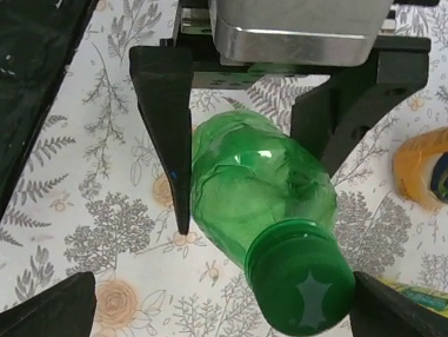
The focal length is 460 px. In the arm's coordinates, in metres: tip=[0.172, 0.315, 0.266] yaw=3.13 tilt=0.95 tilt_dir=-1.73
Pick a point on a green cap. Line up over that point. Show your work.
Green cap: at (299, 275)
Going straight down, the gripper lands at: (166, 264)
Offset right in the image ≈ 0.019 m
Offset up in the image ≈ 0.003 m
Image right, in the arm's axes = (cos(yaw), sin(yaw)) = (cos(3.13), sin(3.13)) = (-1.000, 0.012)
Image up, in the arm's axes = (-sin(yaw), cos(yaw)) = (-0.012, -1.000)
Move = offset right × image right + offset up × image up = 0.019 × (-1.000, 0.012) + 0.003 × (-0.012, -1.000) = (-0.019, -0.003) m
New position = tip + move = (0.172, 0.315) + (-0.019, -0.003) = (0.153, 0.312) m
Distance to move = √((-0.019)² + (-0.003)²) = 0.019 m
Lined up already (within 0.02 m)? 0.019 < 0.02, so yes
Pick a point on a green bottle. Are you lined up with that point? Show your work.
Green bottle: at (262, 195)
Going straight down, the gripper lands at: (166, 264)
Offset right in the image ≈ 0.020 m
Offset up in the image ≈ 0.031 m
Image right, in the arm's axes = (cos(yaw), sin(yaw)) = (cos(3.13), sin(3.13)) = (-1.000, 0.012)
Image up, in the arm's axes = (-sin(yaw), cos(yaw)) = (-0.012, -1.000)
Move = offset right × image right + offset up × image up = 0.020 × (-1.000, 0.012) + 0.031 × (-0.012, -1.000) = (-0.020, -0.031) m
New position = tip + move = (0.172, 0.315) + (-0.020, -0.031) = (0.152, 0.284) m
Distance to move = √((-0.020)² + (-0.031)²) = 0.037 m
Lined up (within 0.02 m)? 0.037 ≥ 0.02, so no
